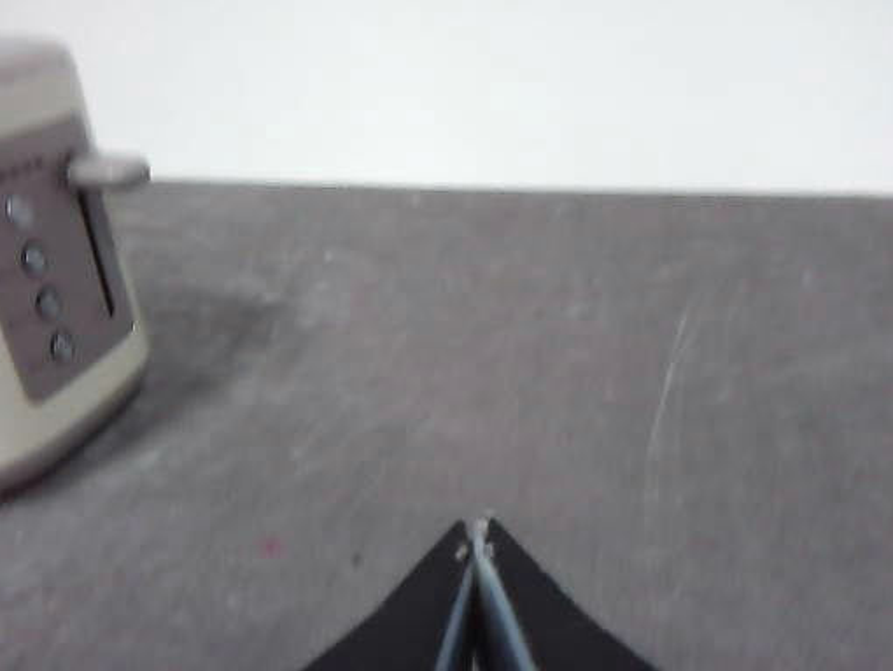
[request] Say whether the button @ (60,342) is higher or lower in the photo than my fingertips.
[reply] Higher
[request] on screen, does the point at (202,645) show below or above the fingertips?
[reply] Below
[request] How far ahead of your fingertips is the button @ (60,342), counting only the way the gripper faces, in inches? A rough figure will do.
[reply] Approximately 9 in
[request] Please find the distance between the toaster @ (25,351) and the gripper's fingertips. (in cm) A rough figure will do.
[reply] Approximately 28 cm
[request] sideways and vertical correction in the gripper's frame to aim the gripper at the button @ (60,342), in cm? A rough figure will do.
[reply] Left by 18 cm, down by 4 cm
